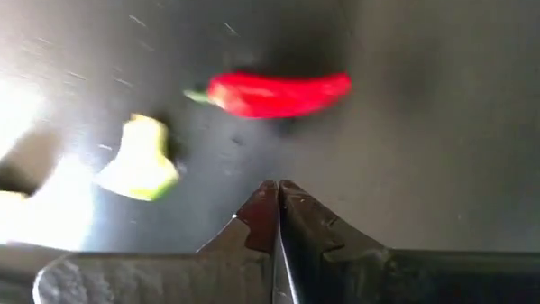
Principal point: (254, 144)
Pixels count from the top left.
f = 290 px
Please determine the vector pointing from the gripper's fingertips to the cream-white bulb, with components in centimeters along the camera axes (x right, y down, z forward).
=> (-6.0, -1.1, 2.2)
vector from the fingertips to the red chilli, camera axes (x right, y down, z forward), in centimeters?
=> (-0.3, -3.6, -0.8)
